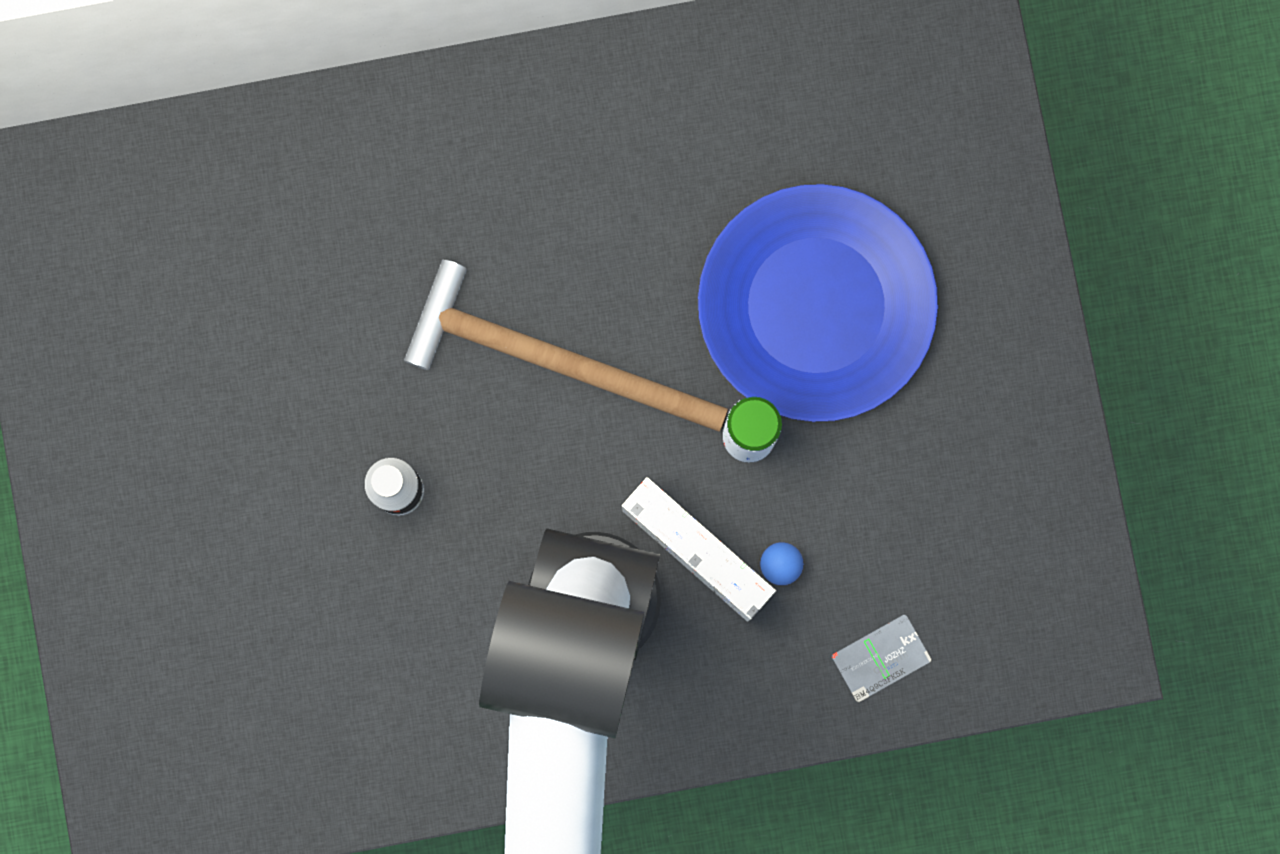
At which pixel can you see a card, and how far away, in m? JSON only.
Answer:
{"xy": [881, 658], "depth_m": 2.615}

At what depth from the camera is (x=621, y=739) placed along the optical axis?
260.8 centimetres

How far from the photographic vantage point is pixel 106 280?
8.710 feet

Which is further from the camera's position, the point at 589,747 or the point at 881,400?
the point at 881,400

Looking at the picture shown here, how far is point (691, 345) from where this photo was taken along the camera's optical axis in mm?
2647

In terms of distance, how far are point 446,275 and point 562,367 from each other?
0.150m

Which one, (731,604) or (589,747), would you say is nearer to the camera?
(589,747)

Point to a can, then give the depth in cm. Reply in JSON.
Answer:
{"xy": [752, 429], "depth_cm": 250.4}

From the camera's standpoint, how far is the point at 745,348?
2.637 meters

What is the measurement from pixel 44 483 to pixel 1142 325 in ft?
4.729

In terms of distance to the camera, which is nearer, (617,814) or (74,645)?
(74,645)

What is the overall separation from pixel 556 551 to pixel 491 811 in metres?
0.333

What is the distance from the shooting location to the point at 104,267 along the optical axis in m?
2.656

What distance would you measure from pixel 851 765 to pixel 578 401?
33.34 inches

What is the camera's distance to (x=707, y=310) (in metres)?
2.630

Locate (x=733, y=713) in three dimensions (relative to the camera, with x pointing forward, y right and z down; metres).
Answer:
(2.611, 0.094, 0.288)

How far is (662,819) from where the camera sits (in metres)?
3.271

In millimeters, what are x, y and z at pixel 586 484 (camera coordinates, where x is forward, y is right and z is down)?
(2633, -54, 58)

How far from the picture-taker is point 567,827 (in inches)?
82.38
